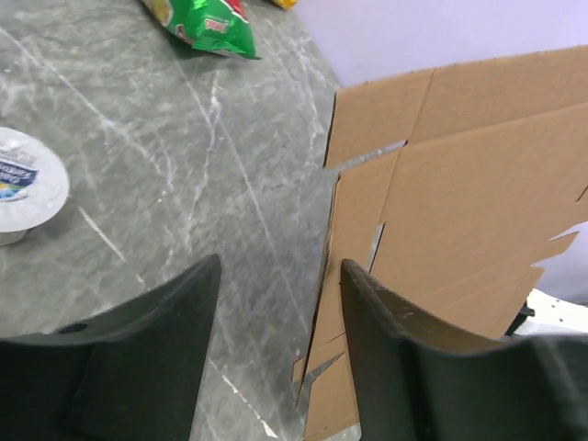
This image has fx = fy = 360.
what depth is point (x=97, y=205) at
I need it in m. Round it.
0.32 m.
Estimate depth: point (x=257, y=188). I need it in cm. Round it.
47 cm.
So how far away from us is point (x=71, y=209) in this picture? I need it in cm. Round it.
31 cm.
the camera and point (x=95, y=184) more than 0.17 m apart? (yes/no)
Yes.
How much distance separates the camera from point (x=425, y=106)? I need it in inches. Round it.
5 in.
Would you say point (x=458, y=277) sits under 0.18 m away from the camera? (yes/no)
No.
